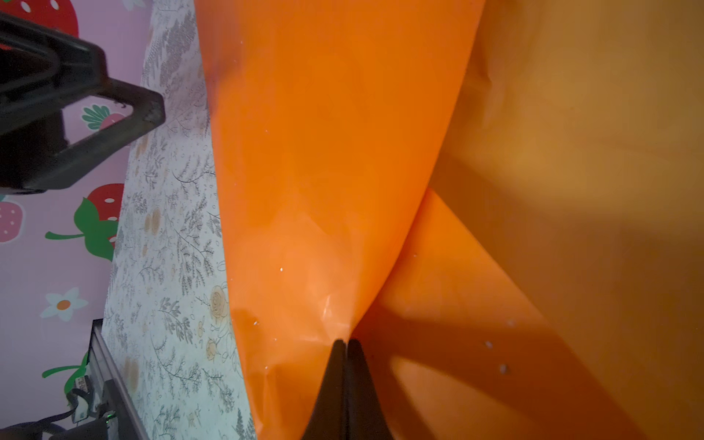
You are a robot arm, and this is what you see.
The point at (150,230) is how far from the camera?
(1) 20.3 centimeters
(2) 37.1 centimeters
2

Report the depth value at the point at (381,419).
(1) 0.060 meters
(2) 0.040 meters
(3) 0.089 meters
1

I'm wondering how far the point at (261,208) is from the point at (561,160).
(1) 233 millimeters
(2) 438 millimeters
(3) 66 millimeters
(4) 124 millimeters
4

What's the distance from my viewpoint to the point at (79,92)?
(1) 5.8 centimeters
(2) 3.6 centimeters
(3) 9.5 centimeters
3

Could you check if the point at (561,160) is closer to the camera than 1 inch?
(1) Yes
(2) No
2

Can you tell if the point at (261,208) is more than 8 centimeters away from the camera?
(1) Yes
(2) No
1

